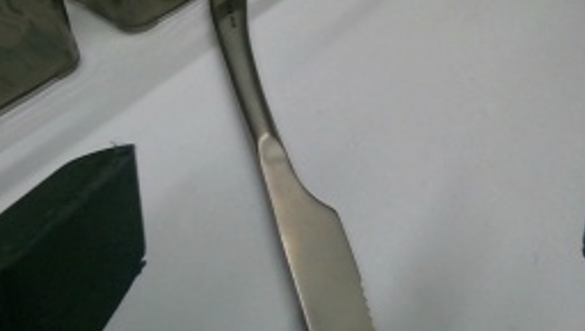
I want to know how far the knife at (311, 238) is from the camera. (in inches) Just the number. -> 6.3
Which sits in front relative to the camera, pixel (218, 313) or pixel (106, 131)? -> pixel (218, 313)
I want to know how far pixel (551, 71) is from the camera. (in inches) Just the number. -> 8.8
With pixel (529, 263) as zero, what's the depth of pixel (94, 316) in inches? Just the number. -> -3.2
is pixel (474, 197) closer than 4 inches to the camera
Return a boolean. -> False
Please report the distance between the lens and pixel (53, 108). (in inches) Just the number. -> 7.8
